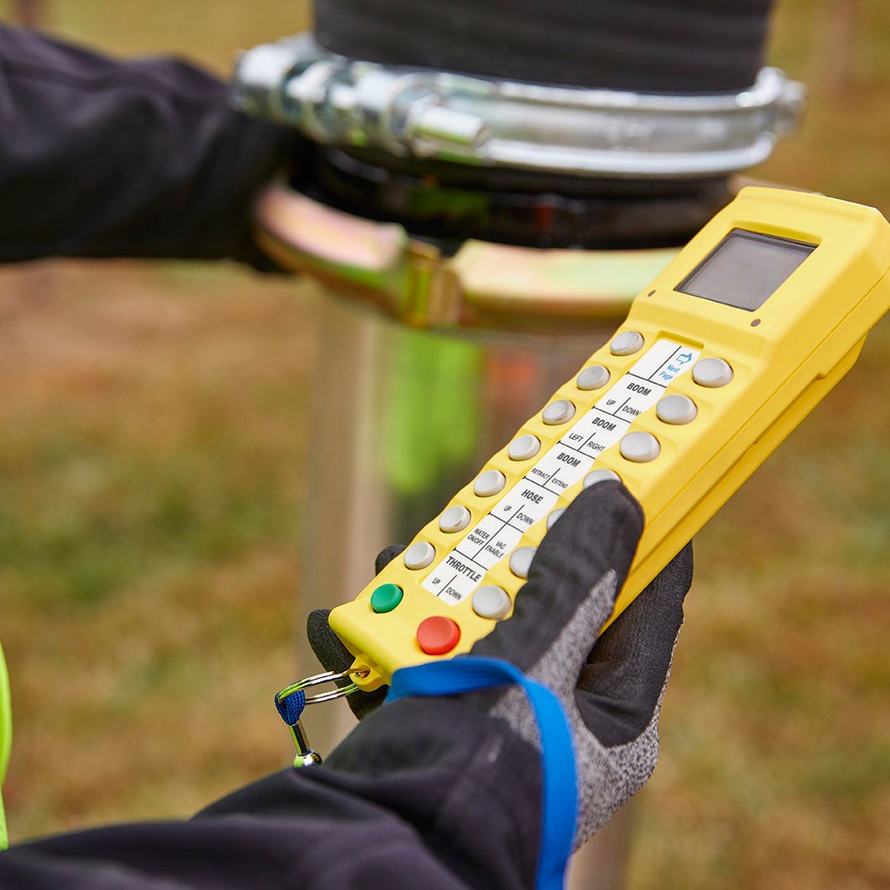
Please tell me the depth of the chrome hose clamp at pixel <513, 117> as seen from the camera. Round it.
27 inches
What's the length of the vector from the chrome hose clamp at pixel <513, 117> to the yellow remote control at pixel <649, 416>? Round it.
6 inches
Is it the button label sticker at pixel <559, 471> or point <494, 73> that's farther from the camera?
point <494, 73>
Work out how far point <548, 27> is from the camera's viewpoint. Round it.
27 inches
